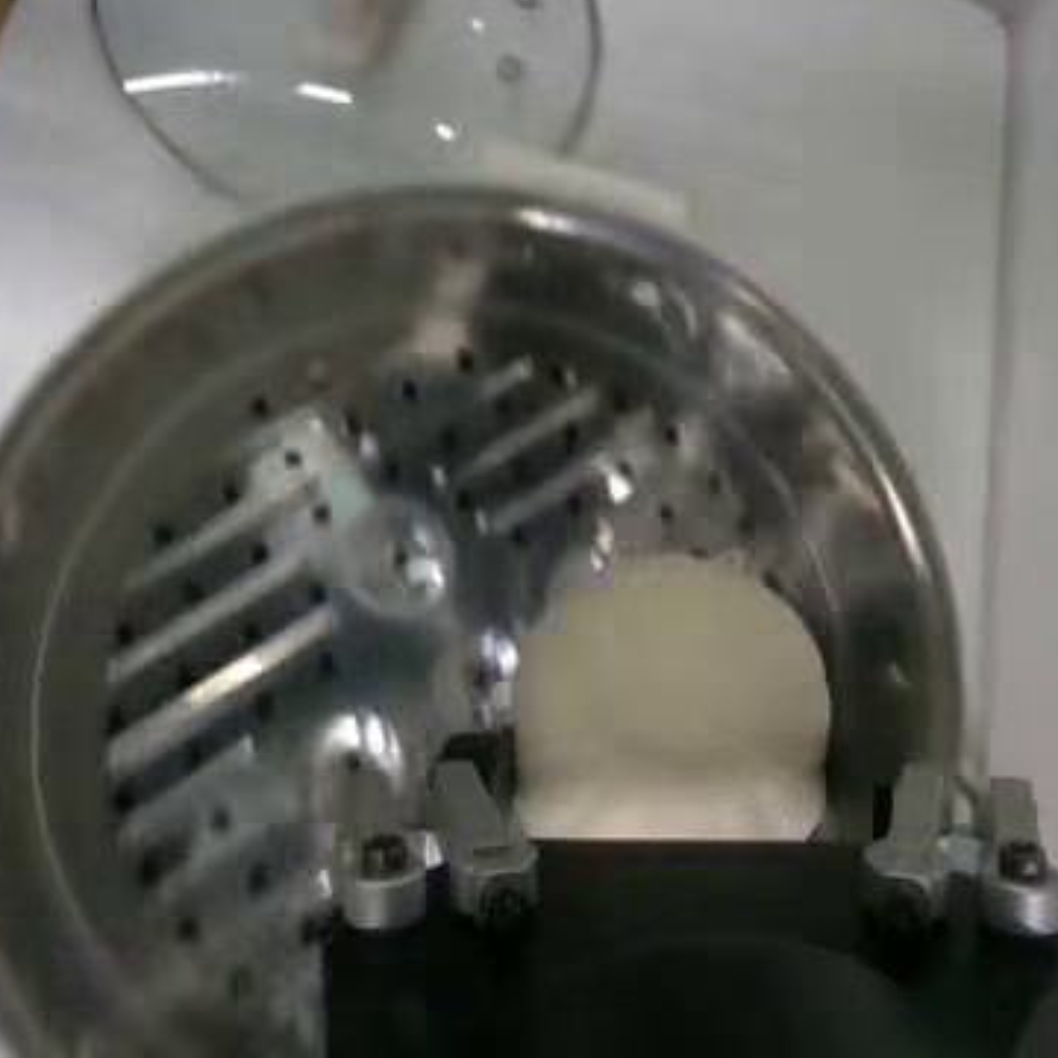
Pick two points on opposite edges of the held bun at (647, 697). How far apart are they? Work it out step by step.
Real span ≈ 7.3 cm
Opposite edges: (521, 697), (830, 697)
Span in pixels = 830 − 521 = 309 px
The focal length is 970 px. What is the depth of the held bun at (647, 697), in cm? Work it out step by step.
Distance = focal length × real span / span in pixels = 970 × 7.3 / 309 = 22.9 cm
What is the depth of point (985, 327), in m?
0.61
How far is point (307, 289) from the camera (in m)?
0.32
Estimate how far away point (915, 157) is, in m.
0.64
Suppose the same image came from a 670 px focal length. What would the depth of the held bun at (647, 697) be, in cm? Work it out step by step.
Distance = focal length × real span / span in pixels = 670 × 7.3 / 309 = 15.8 cm
